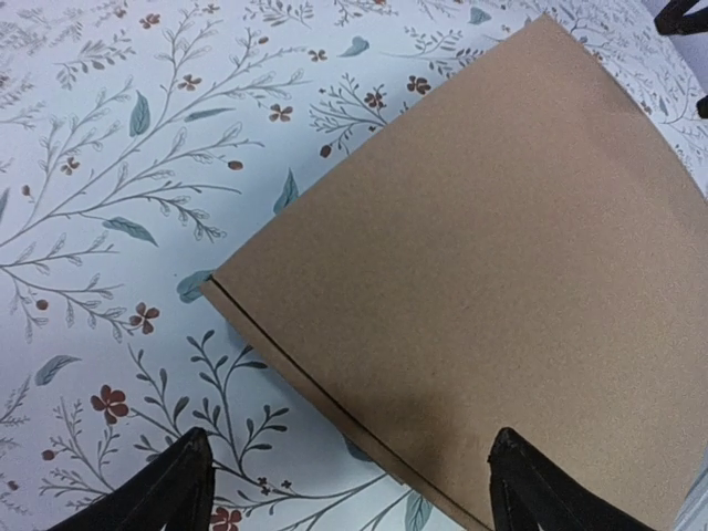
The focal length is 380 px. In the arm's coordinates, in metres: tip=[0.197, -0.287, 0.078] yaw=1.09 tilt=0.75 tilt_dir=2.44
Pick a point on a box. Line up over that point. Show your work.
Box: at (495, 270)
Where the gripper would land: (343, 445)
Offset right in the picture ≈ 0.054 m
Offset up in the picture ≈ 0.057 m
Picture right, in the arm's axes = (cos(yaw), sin(yaw)) = (cos(1.09), sin(1.09)) = (0.462, 0.887)
Picture up, in the arm's axes = (-sin(yaw), cos(yaw)) = (-0.887, 0.462)
Move = offset right * picture right + offset up * picture up = 0.054 * (0.462, 0.887) + 0.057 * (-0.887, 0.462) = (-0.026, 0.074) m
Target = tip + move = (0.197, -0.287) + (-0.026, 0.074) = (0.171, -0.213) m
Distance to move = sqrt((-0.026)^2 + 0.074^2) = 0.078 m
Lined up already (within 0.02 m)? 0.078 >= 0.02, so no
